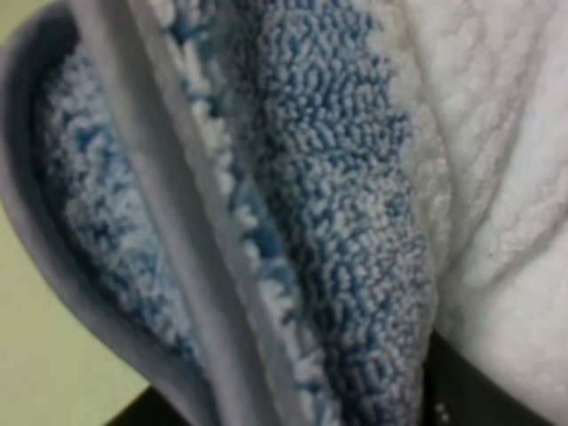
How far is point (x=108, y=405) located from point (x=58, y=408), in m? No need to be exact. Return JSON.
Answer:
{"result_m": 0.02}
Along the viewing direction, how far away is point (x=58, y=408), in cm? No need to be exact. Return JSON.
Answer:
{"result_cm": 21}
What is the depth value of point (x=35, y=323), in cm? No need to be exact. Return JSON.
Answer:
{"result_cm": 22}
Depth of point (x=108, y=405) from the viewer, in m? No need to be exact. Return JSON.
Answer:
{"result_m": 0.20}
